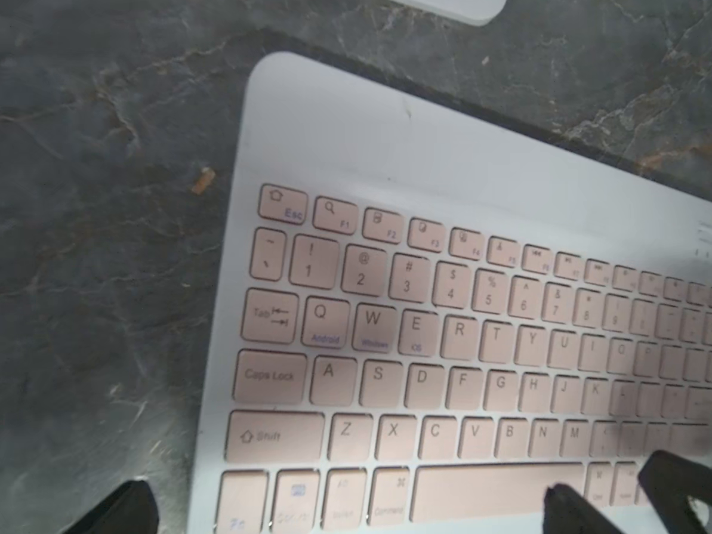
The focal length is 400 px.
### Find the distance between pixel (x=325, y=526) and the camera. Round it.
about 5 inches

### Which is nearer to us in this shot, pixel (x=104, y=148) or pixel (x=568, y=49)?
pixel (x=104, y=148)

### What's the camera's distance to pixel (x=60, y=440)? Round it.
about 4 inches

